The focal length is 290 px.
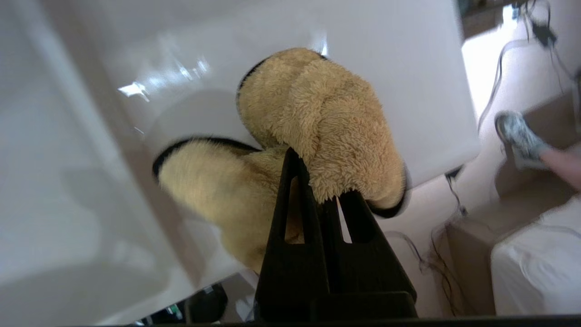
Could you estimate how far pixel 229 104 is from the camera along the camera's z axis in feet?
0.961

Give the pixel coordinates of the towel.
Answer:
(318, 118)

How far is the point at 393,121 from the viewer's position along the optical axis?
338 mm

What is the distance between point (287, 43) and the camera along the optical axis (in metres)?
0.293

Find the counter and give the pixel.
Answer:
(408,59)
